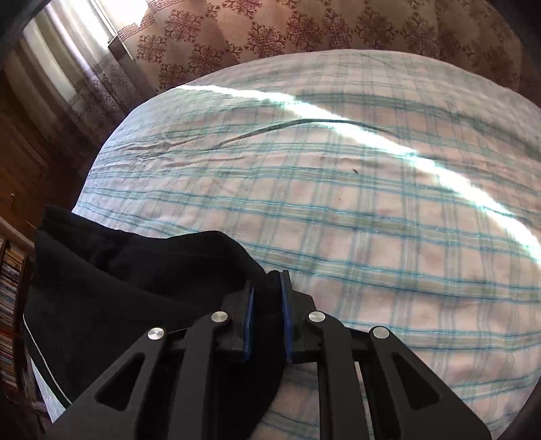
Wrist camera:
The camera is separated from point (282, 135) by 7.6 in.
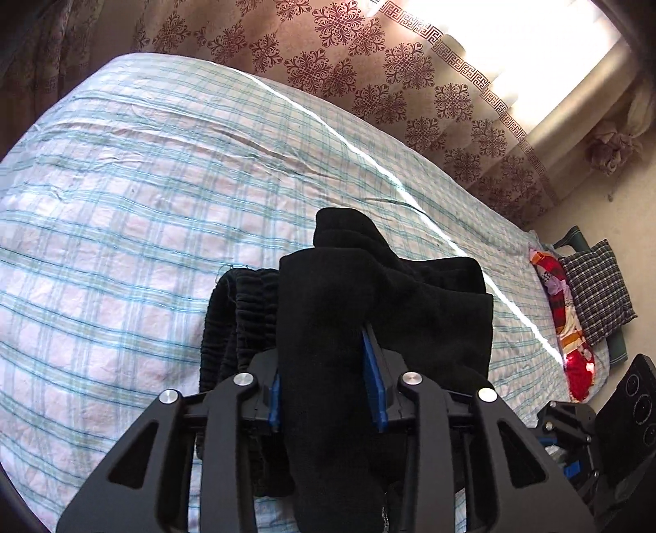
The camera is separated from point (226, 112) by 9.6 in.
